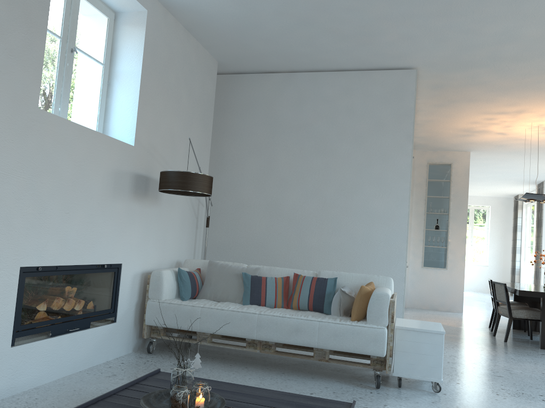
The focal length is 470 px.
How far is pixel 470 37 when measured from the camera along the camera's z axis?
4623mm

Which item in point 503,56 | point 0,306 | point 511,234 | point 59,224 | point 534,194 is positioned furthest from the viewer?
point 511,234

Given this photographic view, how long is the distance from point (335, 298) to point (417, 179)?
6.32 meters

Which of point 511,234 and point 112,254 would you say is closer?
point 112,254

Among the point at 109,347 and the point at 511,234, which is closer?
the point at 109,347

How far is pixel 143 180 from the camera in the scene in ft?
14.1

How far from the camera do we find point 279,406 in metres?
2.56

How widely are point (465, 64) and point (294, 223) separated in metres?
2.63

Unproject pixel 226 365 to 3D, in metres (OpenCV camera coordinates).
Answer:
(-0.40, 1.34, 4.07)

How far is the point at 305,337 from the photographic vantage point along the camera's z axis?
150 inches

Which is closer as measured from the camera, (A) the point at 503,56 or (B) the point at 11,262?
(B) the point at 11,262

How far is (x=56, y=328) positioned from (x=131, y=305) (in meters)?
0.93

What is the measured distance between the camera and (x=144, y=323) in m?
4.29

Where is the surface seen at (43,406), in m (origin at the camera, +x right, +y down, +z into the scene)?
(-1.37, 1.18, 2.82)

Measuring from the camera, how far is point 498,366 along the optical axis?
480 cm

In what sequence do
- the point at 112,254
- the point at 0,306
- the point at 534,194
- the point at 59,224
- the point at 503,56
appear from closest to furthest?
the point at 0,306, the point at 59,224, the point at 112,254, the point at 503,56, the point at 534,194

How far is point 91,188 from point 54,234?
0.50 meters

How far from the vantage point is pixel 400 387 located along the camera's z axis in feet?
12.3

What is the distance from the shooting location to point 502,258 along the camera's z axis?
15703mm

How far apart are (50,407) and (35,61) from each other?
7.02ft

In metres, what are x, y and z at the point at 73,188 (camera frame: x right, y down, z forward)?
(-1.43, -0.16, 3.40)

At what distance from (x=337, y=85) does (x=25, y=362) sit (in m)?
4.32

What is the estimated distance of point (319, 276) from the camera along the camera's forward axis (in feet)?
14.8
